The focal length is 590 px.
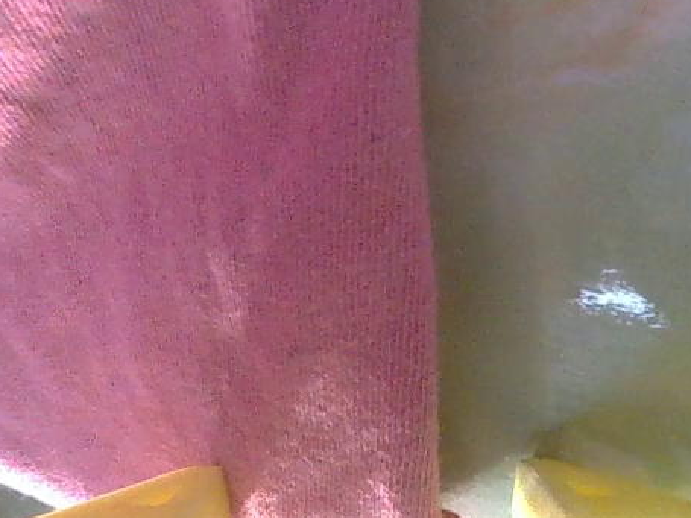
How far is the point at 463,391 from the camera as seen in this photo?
0.089 m

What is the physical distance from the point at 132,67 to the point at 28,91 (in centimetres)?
2.4

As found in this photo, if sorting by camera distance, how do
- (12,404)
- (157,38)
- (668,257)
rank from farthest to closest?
(12,404)
(157,38)
(668,257)

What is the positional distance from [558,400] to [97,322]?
0.082m

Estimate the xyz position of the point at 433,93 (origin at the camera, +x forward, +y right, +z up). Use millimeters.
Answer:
(67, 10, 19)

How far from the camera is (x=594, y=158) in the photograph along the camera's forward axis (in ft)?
0.203

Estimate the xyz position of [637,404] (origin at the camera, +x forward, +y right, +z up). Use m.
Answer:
(0.074, 0.037, -0.019)

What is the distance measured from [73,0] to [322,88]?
4.6 cm

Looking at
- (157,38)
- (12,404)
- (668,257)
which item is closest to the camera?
(668,257)

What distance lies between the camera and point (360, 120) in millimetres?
70

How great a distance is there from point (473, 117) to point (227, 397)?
0.059 m

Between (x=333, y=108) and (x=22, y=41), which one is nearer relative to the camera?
(x=333, y=108)

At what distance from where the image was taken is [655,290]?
0.065m

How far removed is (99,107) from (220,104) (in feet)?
0.084

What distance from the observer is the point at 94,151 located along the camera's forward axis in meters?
0.100

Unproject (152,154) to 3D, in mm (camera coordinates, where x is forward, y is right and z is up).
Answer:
(94, -30, 17)

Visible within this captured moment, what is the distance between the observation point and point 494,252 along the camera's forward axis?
7.4 cm

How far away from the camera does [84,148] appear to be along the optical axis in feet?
0.331

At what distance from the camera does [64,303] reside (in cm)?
11.5

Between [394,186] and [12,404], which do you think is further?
[12,404]

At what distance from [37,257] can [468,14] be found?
0.307ft

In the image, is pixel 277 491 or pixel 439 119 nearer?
pixel 439 119

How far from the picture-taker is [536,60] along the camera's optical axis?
0.060 meters
